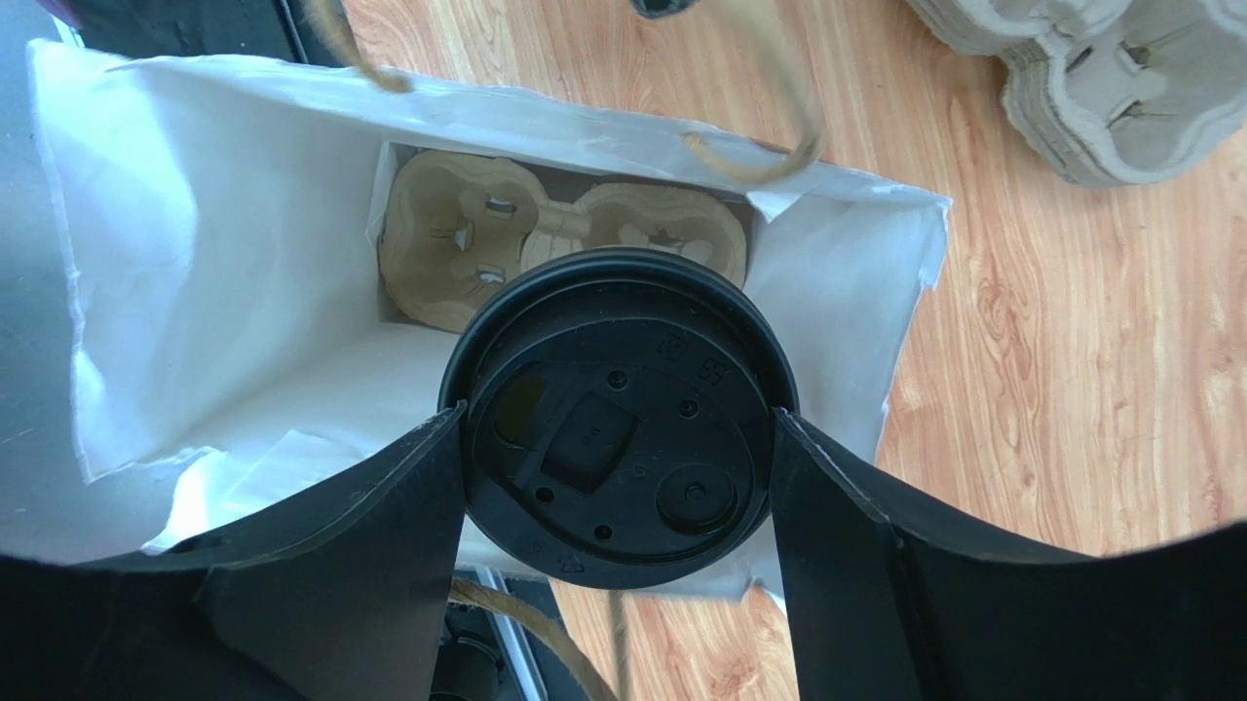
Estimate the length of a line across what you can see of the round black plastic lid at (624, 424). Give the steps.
True size: about 8.1 cm
Opposite edges: (581, 253), (665, 581)
Size in pixels = sqrt((665 - 581)^2 + (581 - 253)^2) = 339 px
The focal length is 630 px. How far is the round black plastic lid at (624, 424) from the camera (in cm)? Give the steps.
Depth = focal length * true size / size in pixels = 630 * 8.1 / 339 = 15.1 cm
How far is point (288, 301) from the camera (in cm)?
25.4
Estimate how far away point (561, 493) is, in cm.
14.7
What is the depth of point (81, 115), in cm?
14.8
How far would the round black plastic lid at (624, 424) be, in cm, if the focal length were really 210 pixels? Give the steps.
Depth = focal length * true size / size in pixels = 210 * 8.1 / 339 = 5.0 cm
